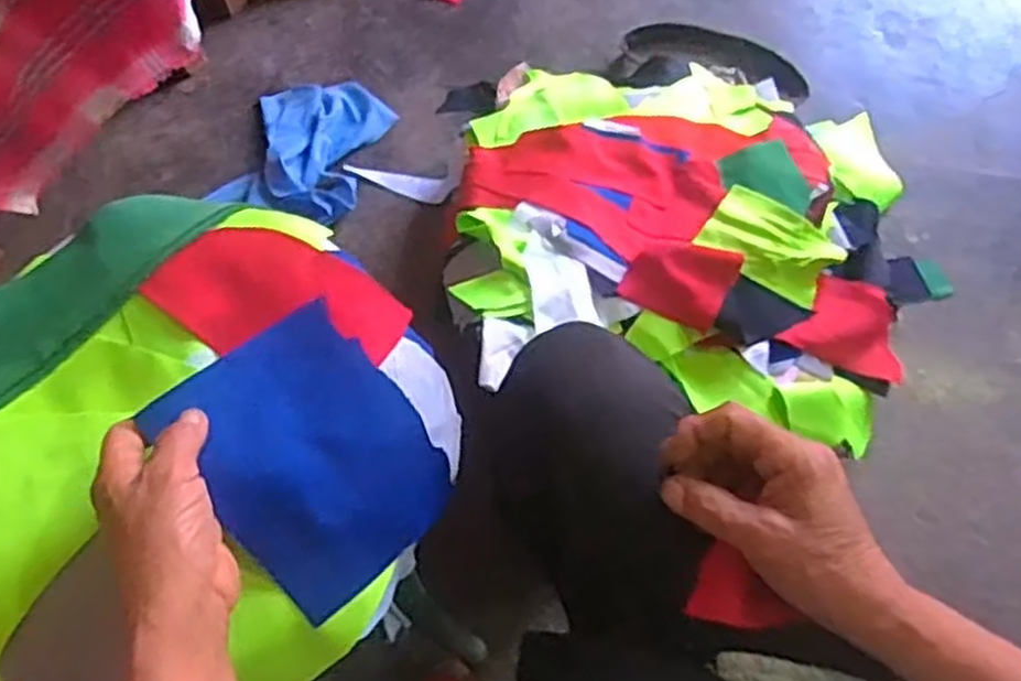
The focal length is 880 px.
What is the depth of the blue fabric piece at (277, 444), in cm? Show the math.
Endpoints: (223, 355), (397, 559)
Actual span ≈ 14.9 cm
Span in the image = sqrt((397 - 223)^2 + (559 - 355)^2) = 268 px
Depth = focal length * actual span / span in the image = 880 * 14.9 / 268 = 48.9 cm
